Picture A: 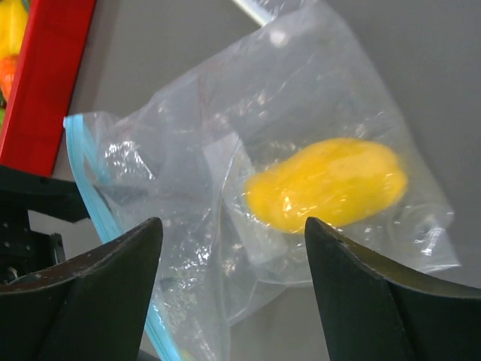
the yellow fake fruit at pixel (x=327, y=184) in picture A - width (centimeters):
7.0
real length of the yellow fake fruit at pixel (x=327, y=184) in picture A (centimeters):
12.0
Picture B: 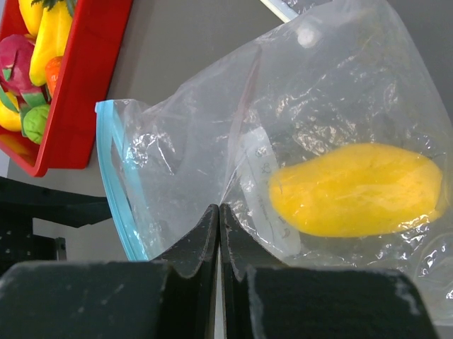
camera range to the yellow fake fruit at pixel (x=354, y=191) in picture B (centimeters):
19.7
